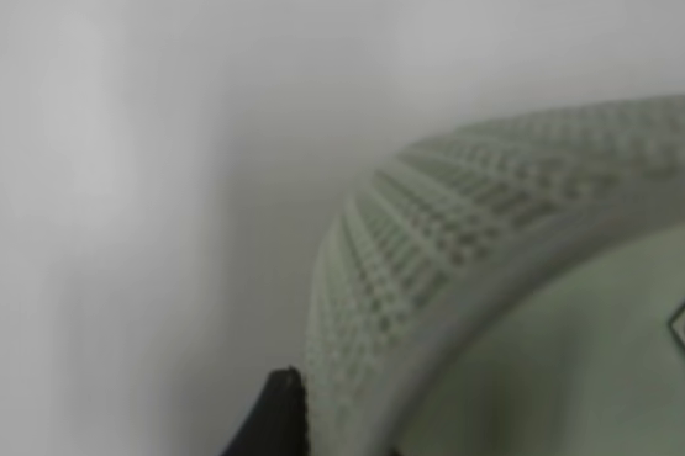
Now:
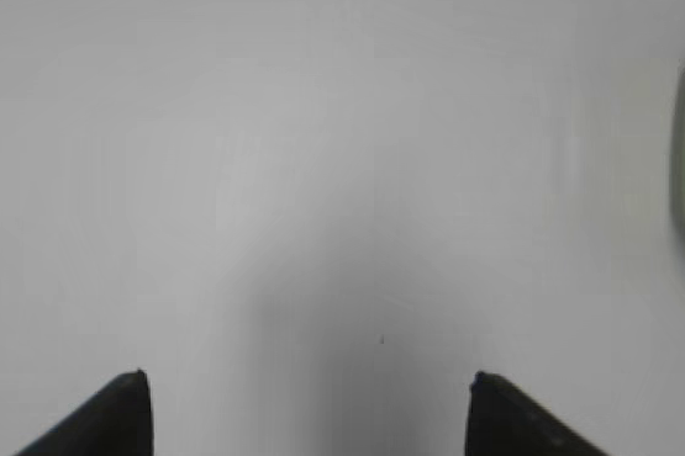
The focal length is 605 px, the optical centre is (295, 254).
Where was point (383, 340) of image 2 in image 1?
out of view
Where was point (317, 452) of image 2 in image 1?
out of view
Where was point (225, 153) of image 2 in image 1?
out of view
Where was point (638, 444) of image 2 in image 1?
out of view
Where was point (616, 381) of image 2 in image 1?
out of view
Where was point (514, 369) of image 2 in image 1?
out of view
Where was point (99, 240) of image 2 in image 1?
out of view
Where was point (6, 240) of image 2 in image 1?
out of view
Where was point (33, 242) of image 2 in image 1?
out of view
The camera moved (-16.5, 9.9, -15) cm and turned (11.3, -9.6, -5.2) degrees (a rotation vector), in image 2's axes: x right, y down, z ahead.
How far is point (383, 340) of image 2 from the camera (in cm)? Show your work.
Match in image 1: out of view, so can't triangulate
Depth by eye ≈ 34.3 cm
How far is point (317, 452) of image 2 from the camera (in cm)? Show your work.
Match in image 1: out of view, so can't triangulate
Depth by eye ≈ 34.3 cm
